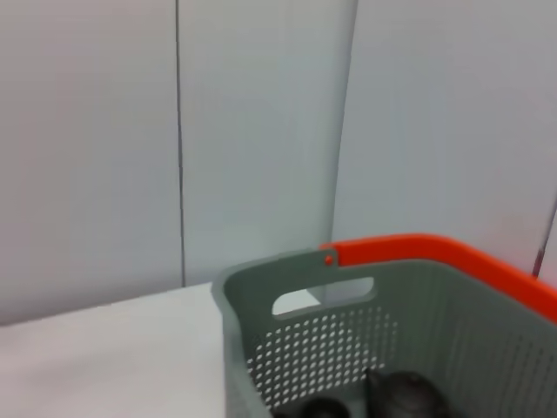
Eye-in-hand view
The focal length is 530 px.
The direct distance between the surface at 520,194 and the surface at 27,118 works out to fifty-two centimetres.
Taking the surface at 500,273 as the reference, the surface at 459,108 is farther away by nine centimetres.
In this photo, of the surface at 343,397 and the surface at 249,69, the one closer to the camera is the surface at 343,397.
